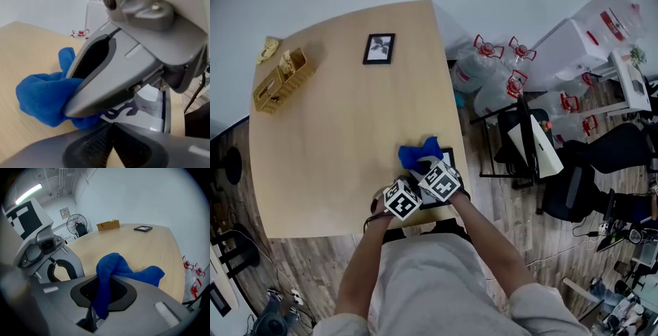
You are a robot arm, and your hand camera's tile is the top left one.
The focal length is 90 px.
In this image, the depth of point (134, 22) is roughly 0.068 m.
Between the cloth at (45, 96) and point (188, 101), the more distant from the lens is point (188, 101).
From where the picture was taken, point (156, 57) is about 0.053 m away.
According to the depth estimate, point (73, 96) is 0.101 m from the camera.
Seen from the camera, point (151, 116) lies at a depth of 0.137 m.
